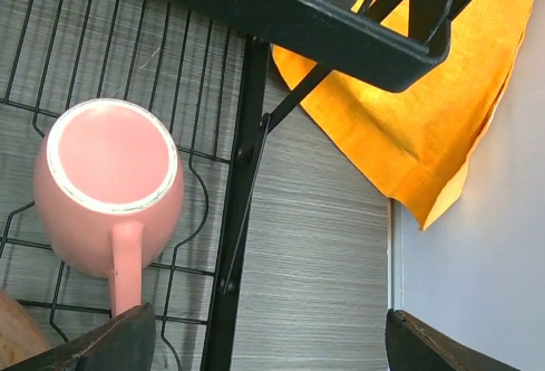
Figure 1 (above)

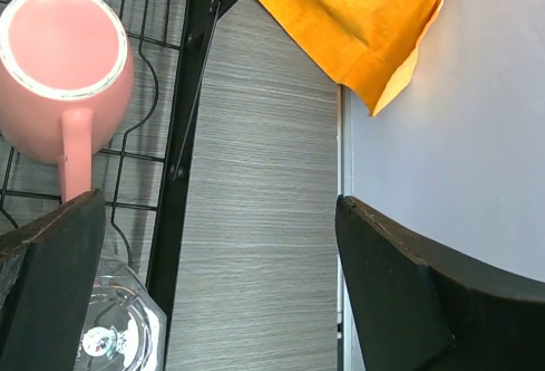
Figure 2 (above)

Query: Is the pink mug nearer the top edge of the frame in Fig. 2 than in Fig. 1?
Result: yes
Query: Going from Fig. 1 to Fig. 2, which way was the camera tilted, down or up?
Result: down
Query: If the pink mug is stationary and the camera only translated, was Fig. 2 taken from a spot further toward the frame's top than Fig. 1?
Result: no
